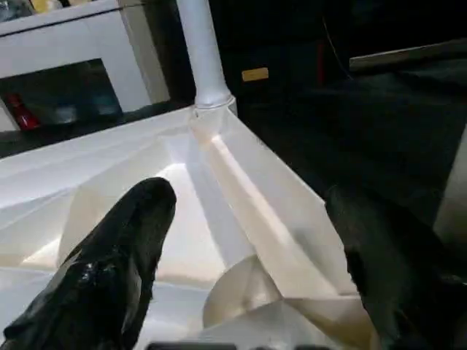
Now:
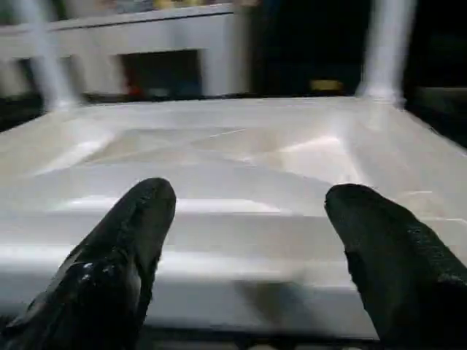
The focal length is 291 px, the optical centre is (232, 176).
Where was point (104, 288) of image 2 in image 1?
on the gripper
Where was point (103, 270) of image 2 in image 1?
on the gripper
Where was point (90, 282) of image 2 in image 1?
on the gripper
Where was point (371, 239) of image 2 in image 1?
on the gripper
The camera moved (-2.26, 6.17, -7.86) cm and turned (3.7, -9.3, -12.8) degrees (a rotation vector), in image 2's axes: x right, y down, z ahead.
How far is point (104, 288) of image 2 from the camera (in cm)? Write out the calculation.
In image 1: it moves with the camera, so can't triangulate
Depth ≈ 6.1 cm
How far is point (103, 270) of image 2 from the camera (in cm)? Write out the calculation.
In image 1: it moves with the camera, so can't triangulate
Depth ≈ 6.2 cm
